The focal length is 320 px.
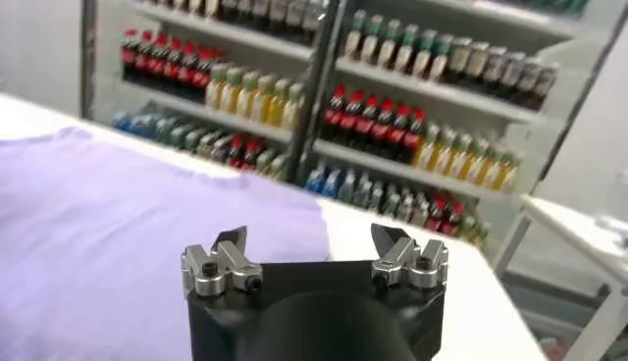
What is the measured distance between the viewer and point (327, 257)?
0.375m

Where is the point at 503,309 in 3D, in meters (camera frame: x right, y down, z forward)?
(0.218, 0.144, 0.372)

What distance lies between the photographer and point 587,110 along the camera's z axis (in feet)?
4.544

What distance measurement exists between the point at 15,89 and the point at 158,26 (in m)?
1.284

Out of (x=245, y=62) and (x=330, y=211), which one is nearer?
(x=330, y=211)

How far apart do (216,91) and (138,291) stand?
1121 millimetres

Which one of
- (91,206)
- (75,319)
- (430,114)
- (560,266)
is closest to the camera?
(75,319)

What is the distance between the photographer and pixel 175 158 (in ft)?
1.587

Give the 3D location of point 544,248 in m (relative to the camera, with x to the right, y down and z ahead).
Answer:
(1.144, 0.318, 1.609)

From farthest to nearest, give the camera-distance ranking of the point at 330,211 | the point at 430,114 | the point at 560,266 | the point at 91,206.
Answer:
the point at 560,266 → the point at 430,114 → the point at 330,211 → the point at 91,206

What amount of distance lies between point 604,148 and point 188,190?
73.07 inches

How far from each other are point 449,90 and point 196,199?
1002 millimetres

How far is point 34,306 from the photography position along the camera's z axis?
245mm

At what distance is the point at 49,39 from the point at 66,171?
6.947 ft

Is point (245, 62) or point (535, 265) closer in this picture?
point (245, 62)

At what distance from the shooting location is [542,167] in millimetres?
1368

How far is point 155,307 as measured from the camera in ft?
0.880

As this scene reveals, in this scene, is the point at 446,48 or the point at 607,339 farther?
the point at 446,48

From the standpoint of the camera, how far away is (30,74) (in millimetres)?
1970

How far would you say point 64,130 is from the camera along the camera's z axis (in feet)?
1.563

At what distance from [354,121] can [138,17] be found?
111.1cm

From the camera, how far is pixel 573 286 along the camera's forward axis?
63.49 inches

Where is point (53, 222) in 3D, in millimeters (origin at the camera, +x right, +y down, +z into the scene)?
(-263, 37, 321)
